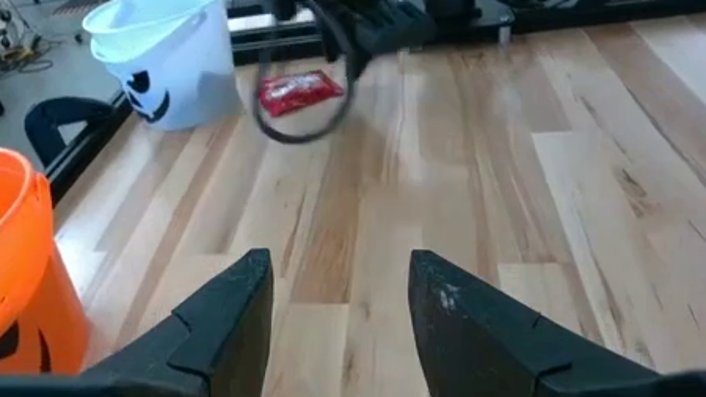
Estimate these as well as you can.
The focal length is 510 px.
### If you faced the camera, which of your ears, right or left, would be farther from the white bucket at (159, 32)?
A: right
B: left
B: left

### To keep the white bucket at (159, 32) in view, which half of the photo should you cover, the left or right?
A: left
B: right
B: right

